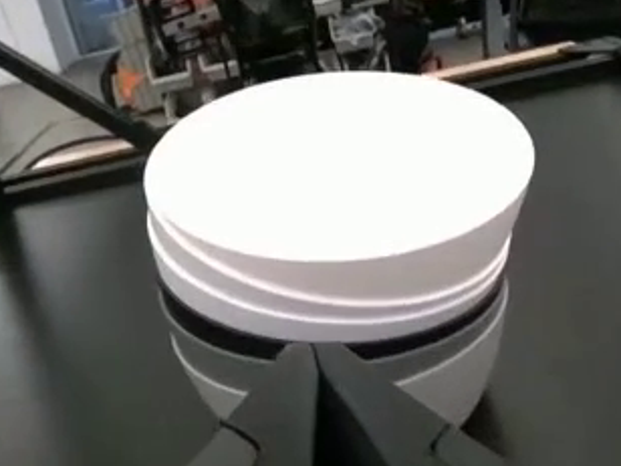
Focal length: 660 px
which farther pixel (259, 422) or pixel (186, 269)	pixel (186, 269)
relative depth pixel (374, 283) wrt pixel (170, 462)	-9.3 cm
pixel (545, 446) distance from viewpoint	28.5 cm
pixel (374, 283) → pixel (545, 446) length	12.8 cm
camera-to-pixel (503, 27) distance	280.1 cm
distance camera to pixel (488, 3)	268.2 cm
